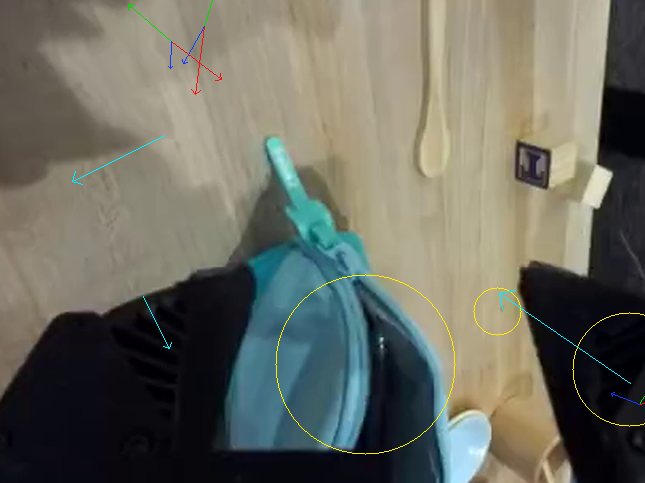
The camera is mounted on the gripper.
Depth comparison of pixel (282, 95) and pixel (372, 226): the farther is pixel (372, 226).
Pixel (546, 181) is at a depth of 0.384 meters.
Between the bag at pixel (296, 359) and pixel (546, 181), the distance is 0.223 meters.
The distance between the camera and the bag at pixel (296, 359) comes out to 0.263 meters.
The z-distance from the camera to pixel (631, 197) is 2.356 meters.
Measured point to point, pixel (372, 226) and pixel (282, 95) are 0.100 meters apart.
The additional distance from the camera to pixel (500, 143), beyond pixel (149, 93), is 0.139 meters.
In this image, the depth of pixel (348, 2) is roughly 0.282 meters.
